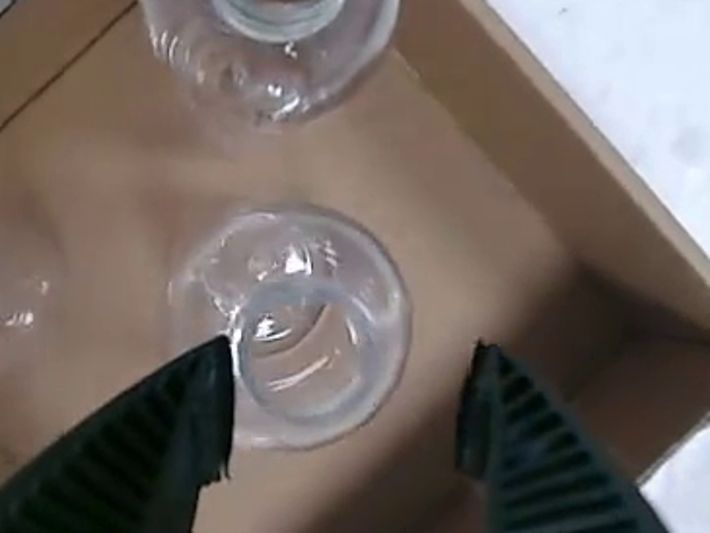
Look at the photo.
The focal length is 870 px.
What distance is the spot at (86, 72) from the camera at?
That's 0.223 m.
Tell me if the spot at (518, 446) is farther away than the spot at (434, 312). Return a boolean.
false
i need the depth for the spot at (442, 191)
It's 0.236 m away.
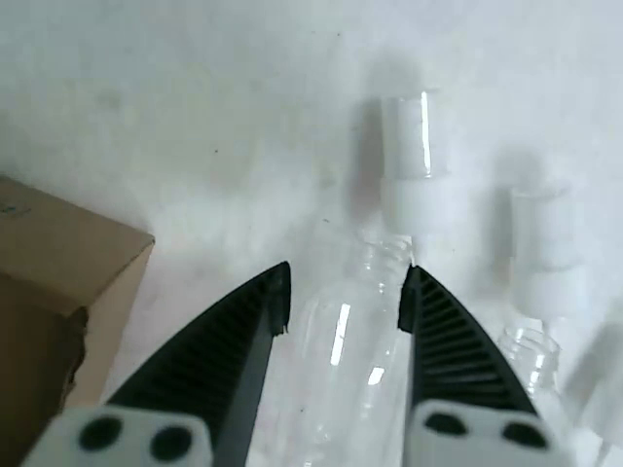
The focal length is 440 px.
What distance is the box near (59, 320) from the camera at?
That's 0.099 m.
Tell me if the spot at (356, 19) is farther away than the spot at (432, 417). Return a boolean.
true
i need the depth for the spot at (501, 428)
It's 0.075 m away.
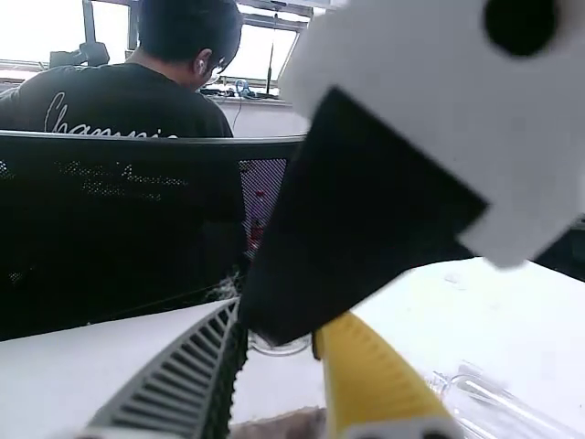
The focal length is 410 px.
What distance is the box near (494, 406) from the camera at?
That's 0.348 m.
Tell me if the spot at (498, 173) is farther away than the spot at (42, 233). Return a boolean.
false
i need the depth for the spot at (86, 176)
It's 0.484 m away.
